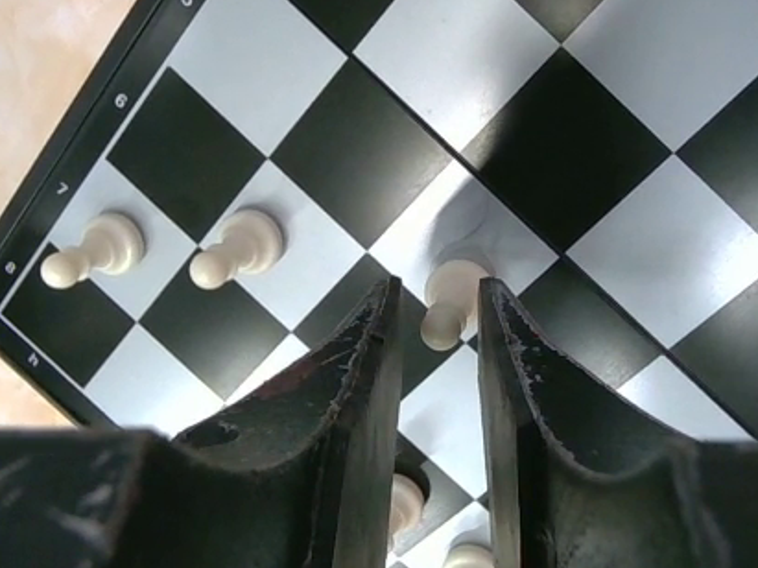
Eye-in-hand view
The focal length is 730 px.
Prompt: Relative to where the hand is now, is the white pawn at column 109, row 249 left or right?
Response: Left.

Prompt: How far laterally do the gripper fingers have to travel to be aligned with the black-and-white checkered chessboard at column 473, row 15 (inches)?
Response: 0.3 in right.

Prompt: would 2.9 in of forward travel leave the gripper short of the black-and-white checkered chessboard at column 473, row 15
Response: No.

